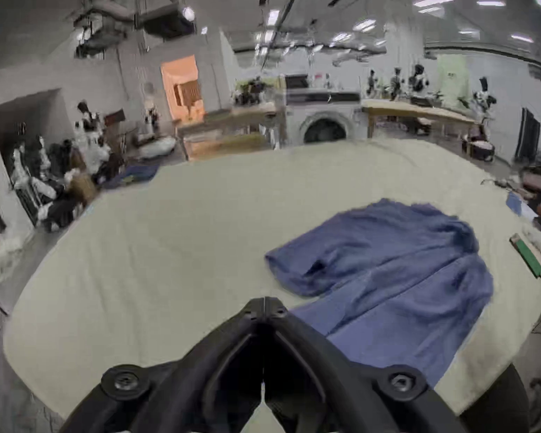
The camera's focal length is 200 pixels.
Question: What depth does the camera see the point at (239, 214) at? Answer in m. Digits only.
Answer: 0.51

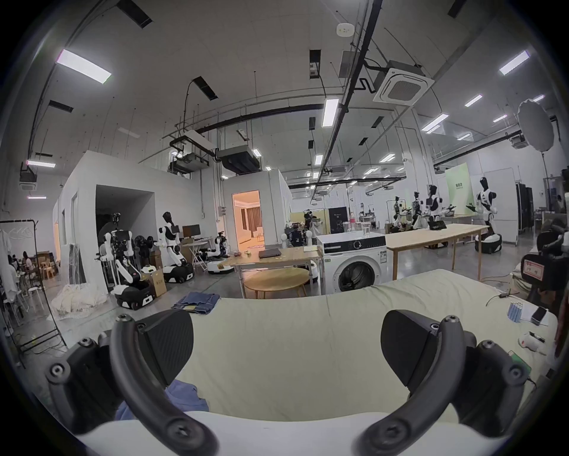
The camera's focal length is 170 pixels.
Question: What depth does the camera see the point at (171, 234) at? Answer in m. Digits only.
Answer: 3.11

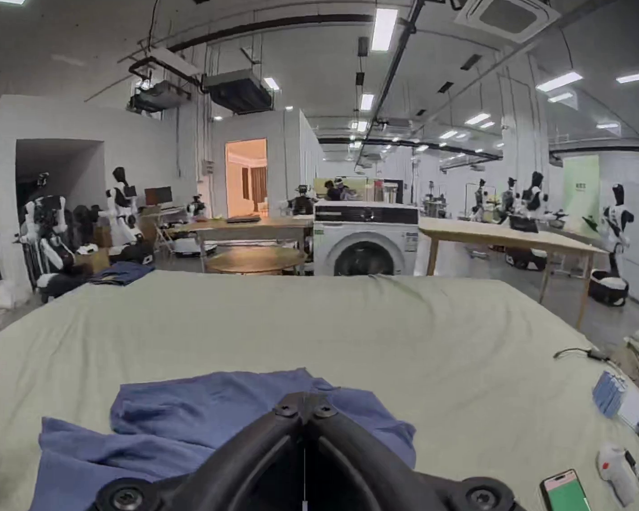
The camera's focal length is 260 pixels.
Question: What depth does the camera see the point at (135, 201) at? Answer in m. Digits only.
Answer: 3.30

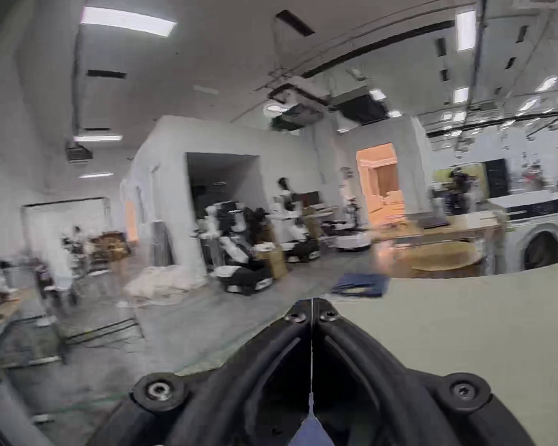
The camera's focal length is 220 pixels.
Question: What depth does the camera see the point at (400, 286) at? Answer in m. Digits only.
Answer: 0.98

